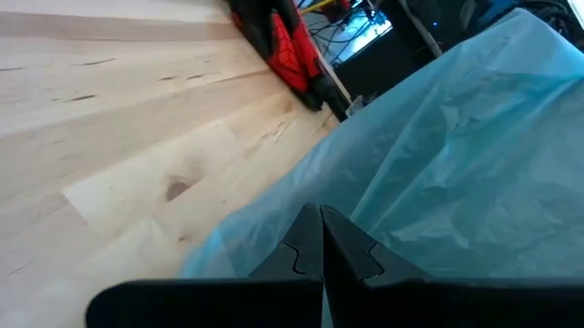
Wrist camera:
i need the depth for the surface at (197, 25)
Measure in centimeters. 38.8 cm, roughly.
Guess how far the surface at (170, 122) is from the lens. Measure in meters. The surface at (170, 122) sits about 0.275 m away.
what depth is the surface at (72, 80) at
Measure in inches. Roughly 8.8 in.
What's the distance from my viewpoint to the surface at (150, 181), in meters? Maybe 0.231 m.
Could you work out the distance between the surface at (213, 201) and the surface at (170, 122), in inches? Around 3.3 in.
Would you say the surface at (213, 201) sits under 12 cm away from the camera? no
